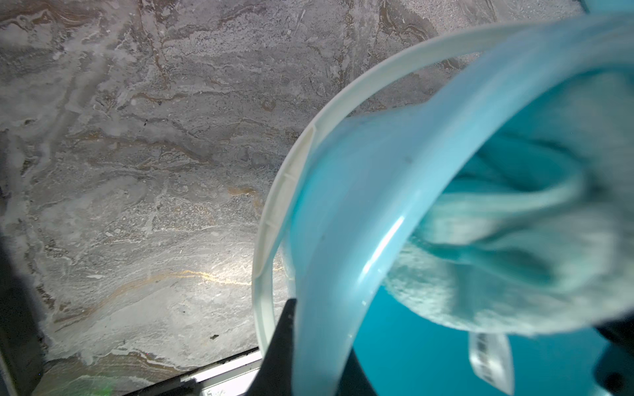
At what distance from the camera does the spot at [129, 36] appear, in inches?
7.3
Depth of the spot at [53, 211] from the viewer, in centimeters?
18.2
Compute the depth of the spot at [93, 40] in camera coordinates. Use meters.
0.179
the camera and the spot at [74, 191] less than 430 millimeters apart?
yep
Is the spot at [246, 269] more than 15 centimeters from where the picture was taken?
yep
